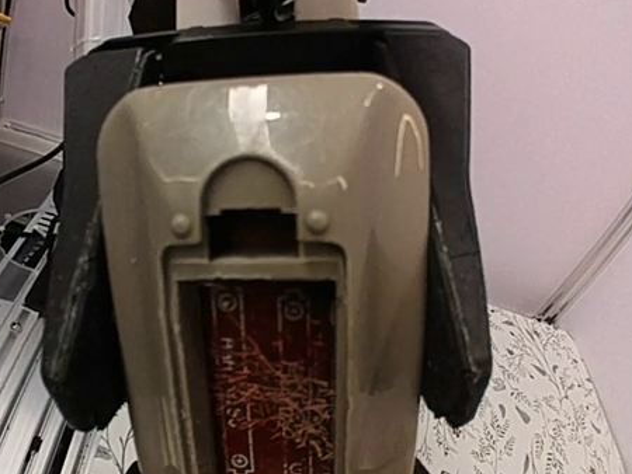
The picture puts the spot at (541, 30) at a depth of 554 mm.
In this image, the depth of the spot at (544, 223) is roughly 744 mm.
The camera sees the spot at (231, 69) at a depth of 105 mm.
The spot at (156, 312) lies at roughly 61 mm from the camera.
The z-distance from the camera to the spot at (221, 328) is 67 mm.
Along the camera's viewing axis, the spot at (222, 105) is 59 mm out.
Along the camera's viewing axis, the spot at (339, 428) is 63 mm out.
